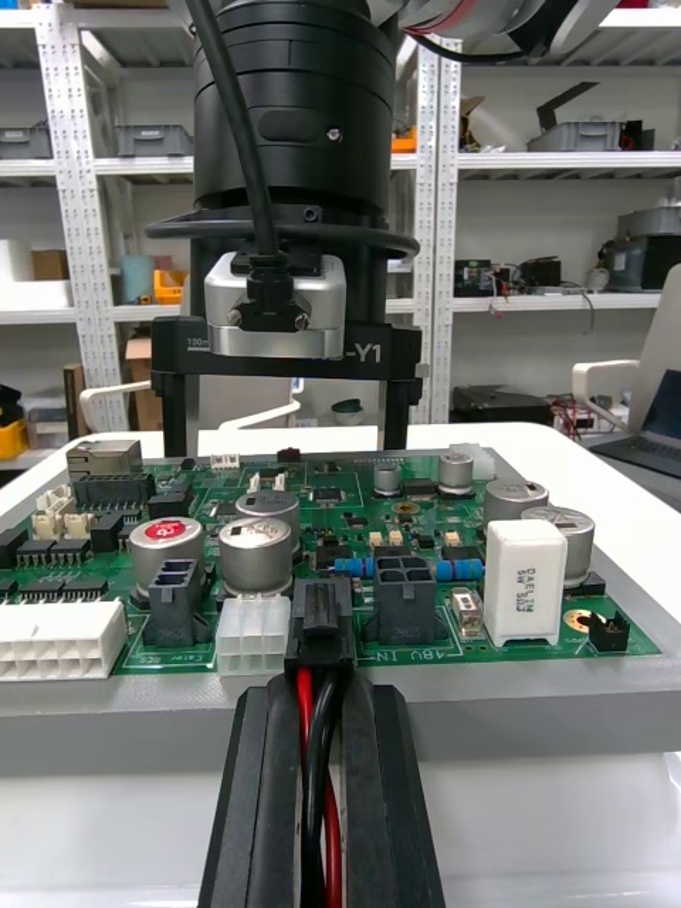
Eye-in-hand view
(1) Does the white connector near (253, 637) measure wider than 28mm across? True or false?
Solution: false
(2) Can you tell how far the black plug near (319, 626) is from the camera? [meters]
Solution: 0.108m
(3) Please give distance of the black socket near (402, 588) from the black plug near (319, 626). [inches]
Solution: 0.8in
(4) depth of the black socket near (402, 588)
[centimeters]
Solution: 11.9cm
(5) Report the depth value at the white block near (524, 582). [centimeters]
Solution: 11.8cm
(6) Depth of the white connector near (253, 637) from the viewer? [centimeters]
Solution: 11.1cm
